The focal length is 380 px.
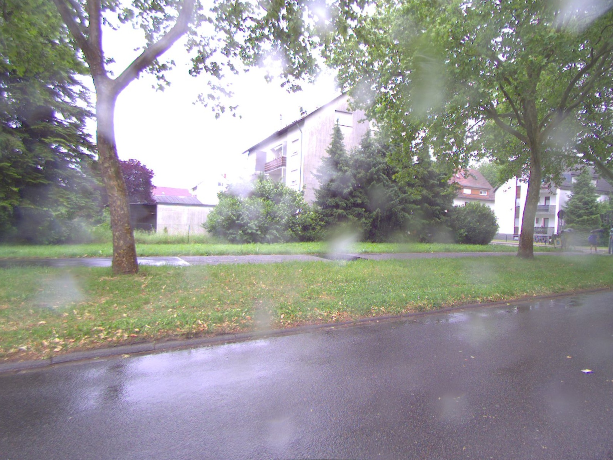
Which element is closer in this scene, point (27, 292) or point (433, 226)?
point (27, 292)

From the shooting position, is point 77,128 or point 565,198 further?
point 565,198

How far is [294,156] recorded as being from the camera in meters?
35.7

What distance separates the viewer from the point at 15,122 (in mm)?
19082

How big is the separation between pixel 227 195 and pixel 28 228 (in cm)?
1106

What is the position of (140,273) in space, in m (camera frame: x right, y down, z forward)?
(-3.47, 0.88, 8.07)

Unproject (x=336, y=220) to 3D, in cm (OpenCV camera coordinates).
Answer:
(241, -70, 2982)

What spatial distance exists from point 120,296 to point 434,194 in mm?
31166

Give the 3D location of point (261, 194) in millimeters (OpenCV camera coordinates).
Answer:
(-3182, -2411, 26837)

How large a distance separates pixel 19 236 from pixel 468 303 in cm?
2135

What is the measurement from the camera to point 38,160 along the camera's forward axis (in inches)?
721

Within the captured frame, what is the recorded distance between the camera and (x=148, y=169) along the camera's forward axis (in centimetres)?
4988

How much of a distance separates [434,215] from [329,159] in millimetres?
10354

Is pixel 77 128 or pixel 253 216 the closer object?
pixel 77 128

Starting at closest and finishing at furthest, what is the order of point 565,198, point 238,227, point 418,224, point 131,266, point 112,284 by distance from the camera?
1. point 112,284
2. point 131,266
3. point 238,227
4. point 418,224
5. point 565,198

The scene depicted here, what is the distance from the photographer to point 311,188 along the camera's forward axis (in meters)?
34.5

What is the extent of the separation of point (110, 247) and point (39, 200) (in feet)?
49.7

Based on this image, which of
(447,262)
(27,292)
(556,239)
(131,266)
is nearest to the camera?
(27,292)

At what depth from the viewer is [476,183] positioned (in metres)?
69.1

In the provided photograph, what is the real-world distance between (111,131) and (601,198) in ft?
186

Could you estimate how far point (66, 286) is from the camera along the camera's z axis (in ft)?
22.6

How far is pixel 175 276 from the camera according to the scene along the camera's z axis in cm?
797

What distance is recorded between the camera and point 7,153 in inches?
680
